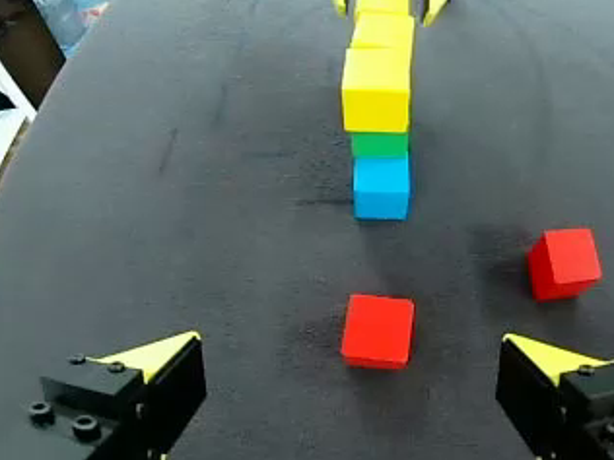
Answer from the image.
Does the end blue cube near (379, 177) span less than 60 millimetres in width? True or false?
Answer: True.
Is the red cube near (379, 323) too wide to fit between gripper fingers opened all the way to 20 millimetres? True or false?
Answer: True.
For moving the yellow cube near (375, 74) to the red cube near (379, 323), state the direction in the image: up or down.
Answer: down
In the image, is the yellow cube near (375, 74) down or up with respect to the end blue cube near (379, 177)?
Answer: up
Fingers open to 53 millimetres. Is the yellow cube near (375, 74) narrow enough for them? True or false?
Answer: True.
